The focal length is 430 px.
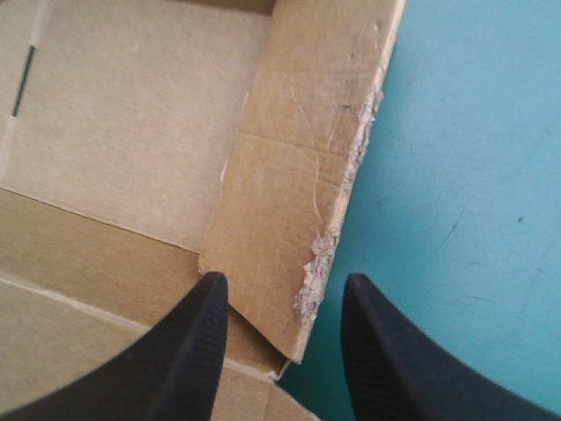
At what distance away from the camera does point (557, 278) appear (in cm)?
26.8

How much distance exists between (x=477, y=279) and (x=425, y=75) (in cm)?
13.7

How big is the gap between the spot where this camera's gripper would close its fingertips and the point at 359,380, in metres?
0.030

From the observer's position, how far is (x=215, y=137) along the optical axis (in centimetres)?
31.7

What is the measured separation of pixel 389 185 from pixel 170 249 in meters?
0.161

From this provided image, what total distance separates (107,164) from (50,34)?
118 millimetres

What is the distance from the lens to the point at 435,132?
28.9 centimetres

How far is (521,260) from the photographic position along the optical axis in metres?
0.273

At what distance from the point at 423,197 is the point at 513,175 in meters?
0.055

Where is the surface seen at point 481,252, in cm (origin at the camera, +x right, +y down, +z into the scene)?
(12.9, 4.0, 27.8)

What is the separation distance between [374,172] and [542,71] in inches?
4.73

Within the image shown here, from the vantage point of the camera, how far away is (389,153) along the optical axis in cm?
29.5

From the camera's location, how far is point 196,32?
0.324 metres

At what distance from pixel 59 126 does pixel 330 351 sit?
26.9 cm

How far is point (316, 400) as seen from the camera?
11.75 inches

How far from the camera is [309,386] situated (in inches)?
11.80

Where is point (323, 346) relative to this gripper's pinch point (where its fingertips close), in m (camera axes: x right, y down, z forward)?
(0.028, 0.075, 0.176)

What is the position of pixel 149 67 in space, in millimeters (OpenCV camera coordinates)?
(-99, -94, 332)

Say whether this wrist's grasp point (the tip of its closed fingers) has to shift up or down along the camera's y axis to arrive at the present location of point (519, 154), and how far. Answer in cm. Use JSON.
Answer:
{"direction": "up", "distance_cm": 5.4}

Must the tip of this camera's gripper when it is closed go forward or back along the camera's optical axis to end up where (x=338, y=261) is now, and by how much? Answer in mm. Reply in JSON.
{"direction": "forward", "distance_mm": 177}

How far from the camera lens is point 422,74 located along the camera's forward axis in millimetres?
293

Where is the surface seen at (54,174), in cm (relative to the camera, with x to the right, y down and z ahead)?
(-17.9, -1.2, 34.7)
